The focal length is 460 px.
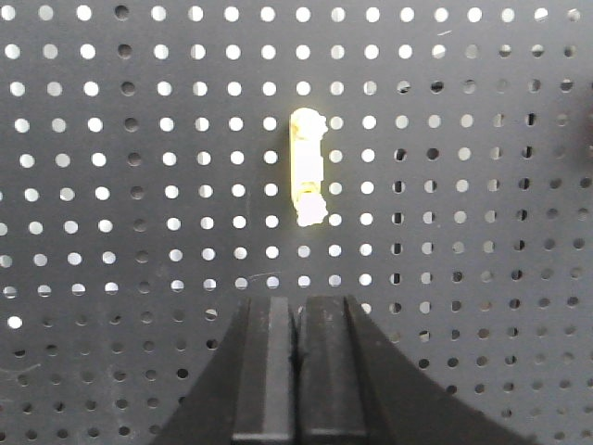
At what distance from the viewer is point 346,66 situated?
0.215 metres

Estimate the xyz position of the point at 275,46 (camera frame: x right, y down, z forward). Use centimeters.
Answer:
(-0.9, -7.4, 21.1)

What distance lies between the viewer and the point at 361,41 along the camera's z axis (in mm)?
213

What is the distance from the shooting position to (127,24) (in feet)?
0.671

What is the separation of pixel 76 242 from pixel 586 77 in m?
0.259

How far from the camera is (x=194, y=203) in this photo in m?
0.221

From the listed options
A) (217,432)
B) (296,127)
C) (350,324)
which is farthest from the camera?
(296,127)

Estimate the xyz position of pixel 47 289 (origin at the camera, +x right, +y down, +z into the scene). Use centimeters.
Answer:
(-12.0, 4.0, 22.4)

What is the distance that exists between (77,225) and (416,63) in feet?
0.583

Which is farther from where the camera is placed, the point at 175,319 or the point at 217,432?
the point at 175,319

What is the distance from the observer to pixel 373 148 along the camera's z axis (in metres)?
0.223

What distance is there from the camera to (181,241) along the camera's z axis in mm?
224

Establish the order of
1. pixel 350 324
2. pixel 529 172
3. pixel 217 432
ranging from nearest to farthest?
pixel 217 432
pixel 350 324
pixel 529 172

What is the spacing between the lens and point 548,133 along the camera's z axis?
228mm

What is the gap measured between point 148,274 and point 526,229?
0.192 meters

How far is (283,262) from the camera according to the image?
23.0 centimetres

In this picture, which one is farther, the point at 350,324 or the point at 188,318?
the point at 188,318

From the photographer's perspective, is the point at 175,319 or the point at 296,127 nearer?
the point at 296,127

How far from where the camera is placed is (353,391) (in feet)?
0.265

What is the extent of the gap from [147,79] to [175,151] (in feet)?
0.113

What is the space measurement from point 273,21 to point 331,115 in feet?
0.162

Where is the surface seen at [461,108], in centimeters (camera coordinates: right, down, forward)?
(8.0, -4.8, 22.2)

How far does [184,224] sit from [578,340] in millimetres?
219
